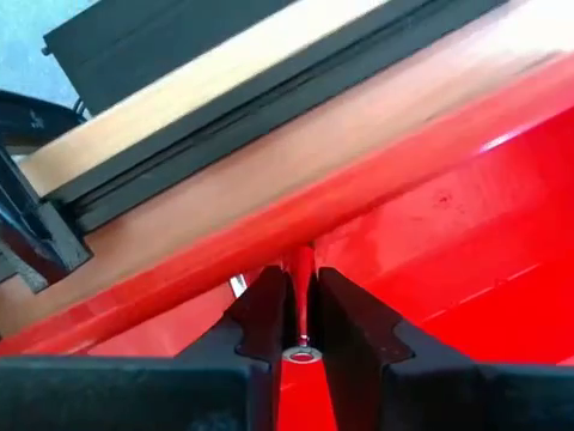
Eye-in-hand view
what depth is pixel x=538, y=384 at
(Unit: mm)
roughly 36 millimeters
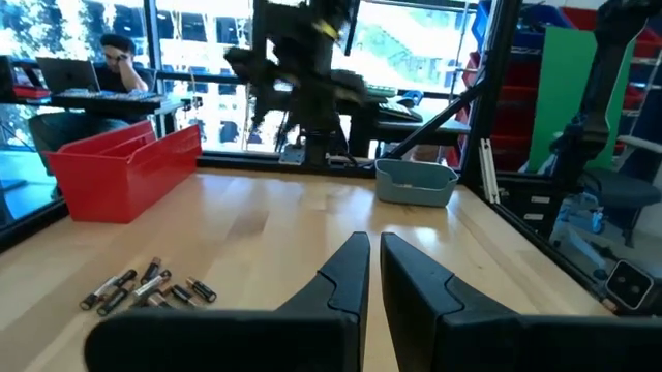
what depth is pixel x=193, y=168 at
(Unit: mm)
roughly 726 millimeters
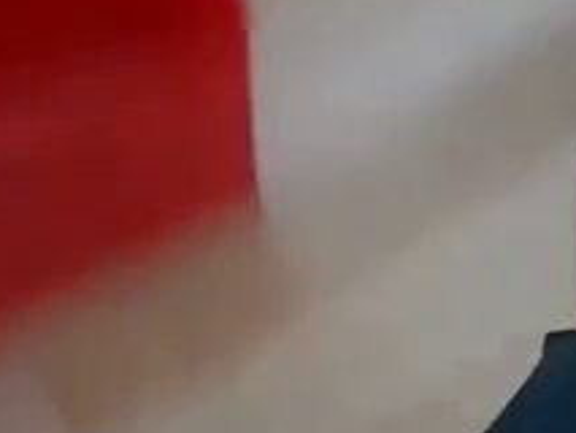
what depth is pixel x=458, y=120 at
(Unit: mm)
roughly 294 millimeters
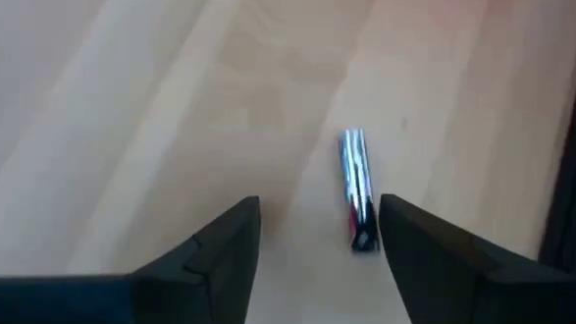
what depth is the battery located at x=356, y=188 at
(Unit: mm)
roughly 120 millimeters
